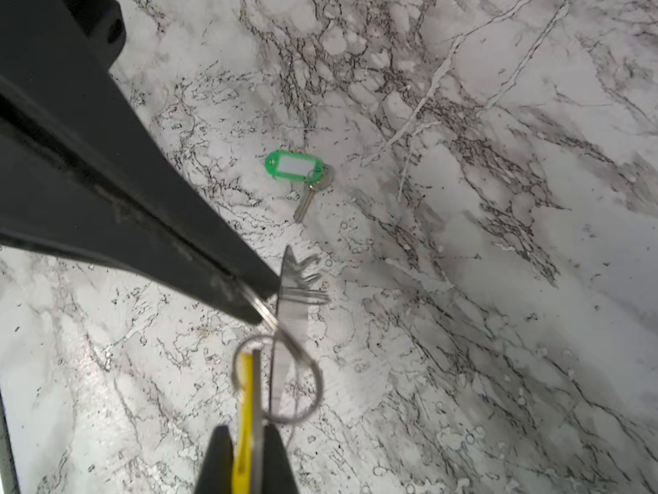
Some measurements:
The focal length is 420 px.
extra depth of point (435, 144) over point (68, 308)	6 centimeters
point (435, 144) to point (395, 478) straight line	23 centimeters
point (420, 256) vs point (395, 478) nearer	point (395, 478)
